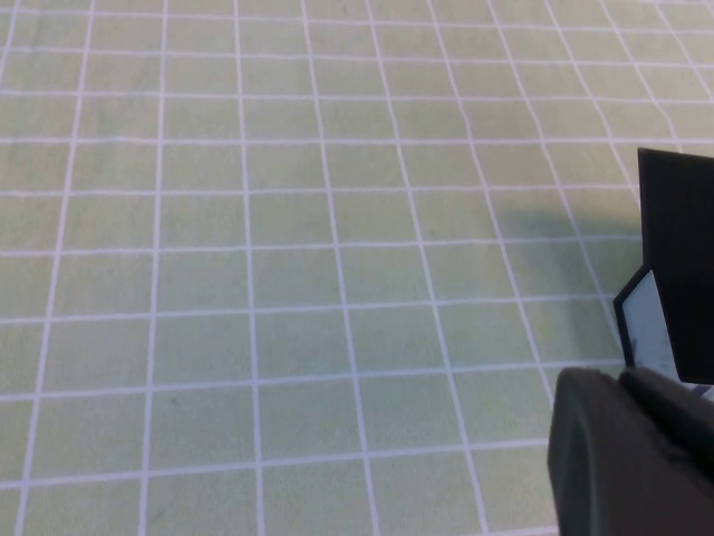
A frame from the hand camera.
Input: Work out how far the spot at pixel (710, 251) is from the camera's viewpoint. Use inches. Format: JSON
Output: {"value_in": 13}
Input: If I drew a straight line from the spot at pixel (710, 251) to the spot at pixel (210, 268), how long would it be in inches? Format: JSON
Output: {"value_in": 10}
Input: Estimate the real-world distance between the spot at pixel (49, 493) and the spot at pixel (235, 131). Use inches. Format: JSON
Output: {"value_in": 9}
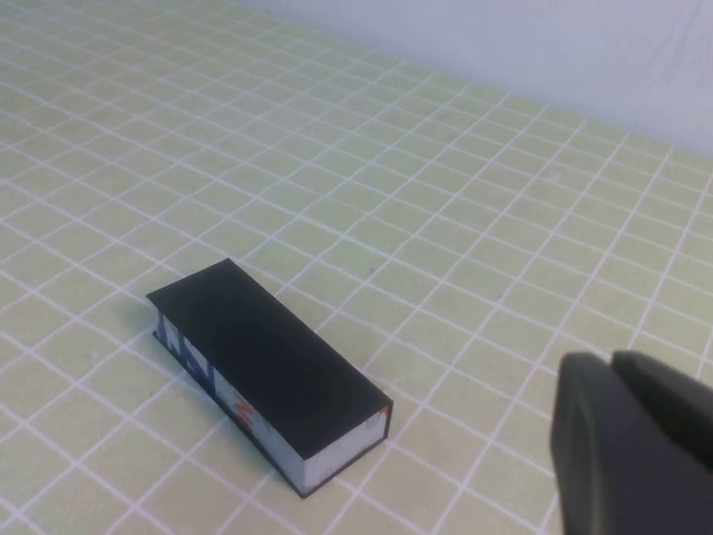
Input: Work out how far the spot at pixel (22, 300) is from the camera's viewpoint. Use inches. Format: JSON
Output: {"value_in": 20}
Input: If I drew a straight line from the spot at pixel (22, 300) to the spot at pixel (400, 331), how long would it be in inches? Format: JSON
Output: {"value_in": 11}
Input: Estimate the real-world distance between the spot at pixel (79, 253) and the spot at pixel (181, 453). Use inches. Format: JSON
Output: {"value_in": 9}
